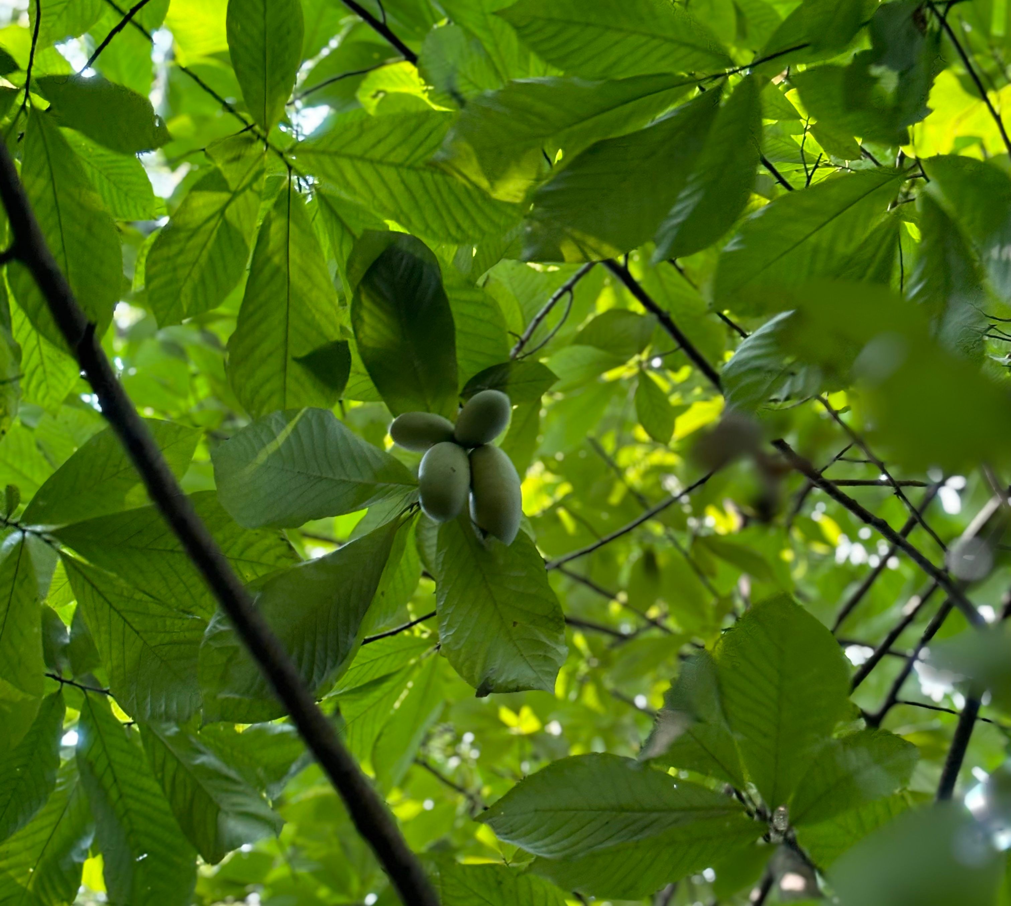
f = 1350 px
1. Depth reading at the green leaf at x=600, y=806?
1.047 meters
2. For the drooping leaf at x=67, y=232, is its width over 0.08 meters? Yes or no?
yes
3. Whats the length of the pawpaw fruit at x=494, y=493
0.081 meters
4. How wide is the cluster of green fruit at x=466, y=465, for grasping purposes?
0.093 meters
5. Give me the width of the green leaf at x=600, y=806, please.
0.073 meters
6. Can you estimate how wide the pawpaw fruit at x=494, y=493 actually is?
0.040 meters
